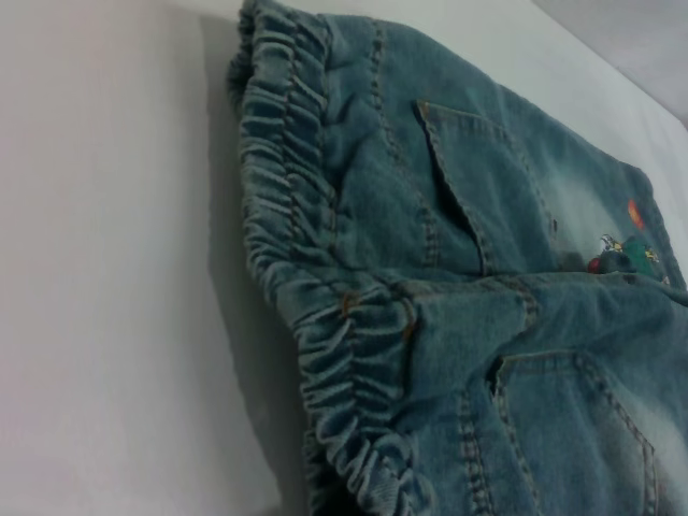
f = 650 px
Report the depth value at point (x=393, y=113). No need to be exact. About 315 millimetres.
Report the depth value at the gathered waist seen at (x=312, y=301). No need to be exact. About 199 millimetres.
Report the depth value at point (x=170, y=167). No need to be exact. About 221 millimetres.
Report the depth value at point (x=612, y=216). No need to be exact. About 520 millimetres.
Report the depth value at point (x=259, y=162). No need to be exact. About 230 millimetres.
